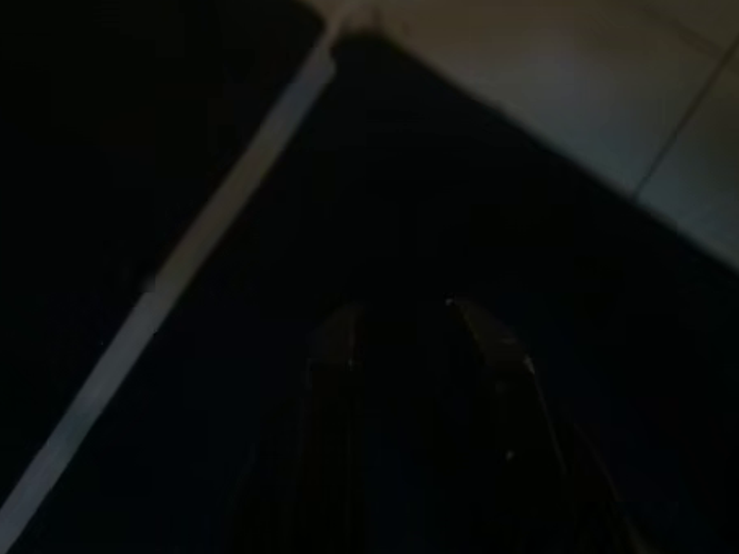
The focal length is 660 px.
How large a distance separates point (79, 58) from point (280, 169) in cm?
26.2

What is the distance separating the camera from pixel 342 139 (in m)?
0.70

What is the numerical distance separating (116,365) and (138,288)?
84 mm

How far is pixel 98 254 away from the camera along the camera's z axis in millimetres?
702

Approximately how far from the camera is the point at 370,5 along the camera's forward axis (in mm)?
703

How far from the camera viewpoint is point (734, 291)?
0.67 m

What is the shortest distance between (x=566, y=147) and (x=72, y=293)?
0.55 metres

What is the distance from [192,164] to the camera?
0.70 metres

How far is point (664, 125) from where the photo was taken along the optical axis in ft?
2.25

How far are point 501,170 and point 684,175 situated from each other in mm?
192

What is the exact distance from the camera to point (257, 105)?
2.307ft

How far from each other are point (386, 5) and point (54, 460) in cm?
60.1

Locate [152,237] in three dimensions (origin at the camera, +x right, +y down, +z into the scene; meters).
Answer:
(-0.233, -0.042, 0.700)

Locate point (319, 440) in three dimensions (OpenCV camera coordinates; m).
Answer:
(-0.005, 0.018, 0.071)

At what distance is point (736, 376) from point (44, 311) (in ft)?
2.38

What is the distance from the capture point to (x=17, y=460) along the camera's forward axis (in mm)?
687

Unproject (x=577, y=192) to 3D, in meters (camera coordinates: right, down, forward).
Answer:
(0.217, -0.088, 0.681)

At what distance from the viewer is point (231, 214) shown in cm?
69.8
